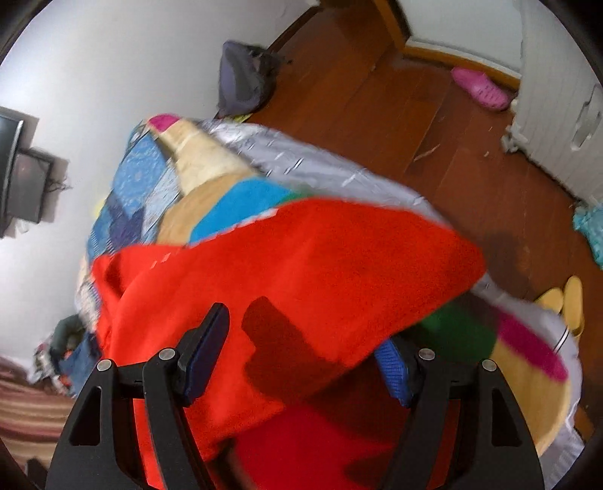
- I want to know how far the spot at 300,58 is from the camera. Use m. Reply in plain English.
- From the viewpoint of this photo, the spot at 300,58 is 1.028 m away.
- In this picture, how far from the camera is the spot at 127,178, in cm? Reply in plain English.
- In this image, the depth of the spot at 127,178 is roughly 50.9 cm.
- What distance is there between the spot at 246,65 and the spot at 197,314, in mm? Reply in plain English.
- As the crow flies, the spot at 246,65 to the spot at 197,314 is 1283 mm.
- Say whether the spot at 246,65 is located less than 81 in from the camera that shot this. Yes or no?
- yes
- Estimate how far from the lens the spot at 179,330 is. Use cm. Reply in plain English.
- The camera is separated from the spot at 179,330 by 12.4 cm.
